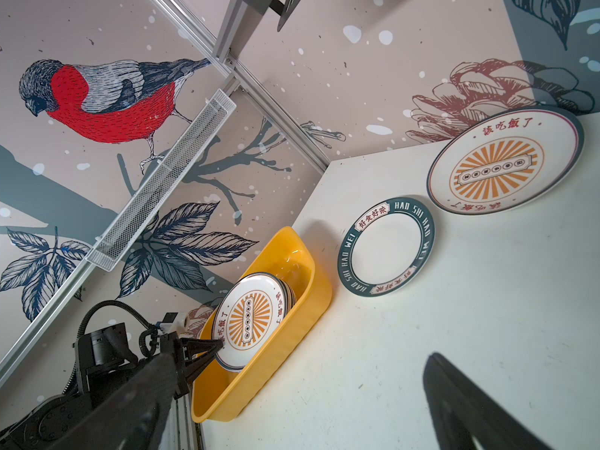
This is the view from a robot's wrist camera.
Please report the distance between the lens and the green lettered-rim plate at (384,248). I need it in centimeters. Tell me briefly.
About 43.3 centimeters from the camera.
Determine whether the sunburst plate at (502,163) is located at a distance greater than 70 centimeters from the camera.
no
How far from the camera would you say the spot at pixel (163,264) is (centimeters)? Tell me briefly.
Looks like 67.1 centimeters.
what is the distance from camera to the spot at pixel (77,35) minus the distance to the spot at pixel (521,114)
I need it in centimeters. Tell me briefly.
The spot at pixel (77,35) is 17.9 centimeters farther back.
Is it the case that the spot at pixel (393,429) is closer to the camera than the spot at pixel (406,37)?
yes
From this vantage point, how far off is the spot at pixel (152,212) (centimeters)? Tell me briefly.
The camera is 58.7 centimeters from the spot at pixel (152,212).
